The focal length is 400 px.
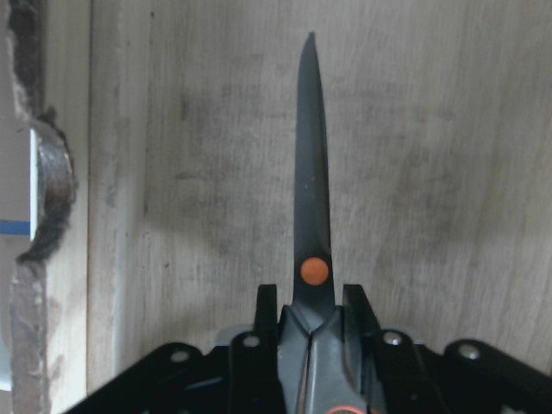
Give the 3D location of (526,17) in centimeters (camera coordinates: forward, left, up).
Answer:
(17.7, -10.8, 8.3)

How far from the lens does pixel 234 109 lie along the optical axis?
0.176 m

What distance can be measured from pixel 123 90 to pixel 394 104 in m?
0.113

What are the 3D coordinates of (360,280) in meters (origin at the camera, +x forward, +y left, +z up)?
(0.192, -0.037, -0.036)

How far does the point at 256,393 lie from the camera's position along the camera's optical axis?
79 millimetres

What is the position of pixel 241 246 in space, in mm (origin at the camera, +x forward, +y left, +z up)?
(186, 19, -19)

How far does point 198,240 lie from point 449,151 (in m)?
0.122

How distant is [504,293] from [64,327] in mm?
192

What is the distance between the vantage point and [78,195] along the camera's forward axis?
0.435ft

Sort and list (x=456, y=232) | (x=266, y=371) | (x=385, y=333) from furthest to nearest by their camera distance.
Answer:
1. (x=456, y=232)
2. (x=385, y=333)
3. (x=266, y=371)

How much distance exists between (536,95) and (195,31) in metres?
0.155

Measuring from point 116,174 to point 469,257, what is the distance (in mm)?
161

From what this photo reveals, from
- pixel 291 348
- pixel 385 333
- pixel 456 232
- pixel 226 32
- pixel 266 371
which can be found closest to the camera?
pixel 266 371

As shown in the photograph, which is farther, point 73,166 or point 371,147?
point 371,147

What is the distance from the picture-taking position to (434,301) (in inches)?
7.73

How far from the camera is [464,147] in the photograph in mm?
185

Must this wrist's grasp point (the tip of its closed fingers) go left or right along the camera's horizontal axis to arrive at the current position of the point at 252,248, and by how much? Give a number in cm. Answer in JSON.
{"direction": "left", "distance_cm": 2.6}

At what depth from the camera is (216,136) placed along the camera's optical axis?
6.97 inches

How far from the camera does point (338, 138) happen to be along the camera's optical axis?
0.181 m

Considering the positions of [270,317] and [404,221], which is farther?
[404,221]

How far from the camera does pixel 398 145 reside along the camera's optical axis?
0.600ft

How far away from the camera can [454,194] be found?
0.188 meters

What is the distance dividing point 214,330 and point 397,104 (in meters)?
0.134

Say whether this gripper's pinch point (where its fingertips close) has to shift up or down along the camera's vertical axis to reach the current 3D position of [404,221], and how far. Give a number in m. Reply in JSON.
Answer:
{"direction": "up", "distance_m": 0.031}

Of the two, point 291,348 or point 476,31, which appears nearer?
point 291,348

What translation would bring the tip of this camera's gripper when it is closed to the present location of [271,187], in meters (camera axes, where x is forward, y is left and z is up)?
(0.023, 0.017, 0.047)

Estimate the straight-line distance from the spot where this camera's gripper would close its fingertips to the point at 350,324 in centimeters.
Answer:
3.7
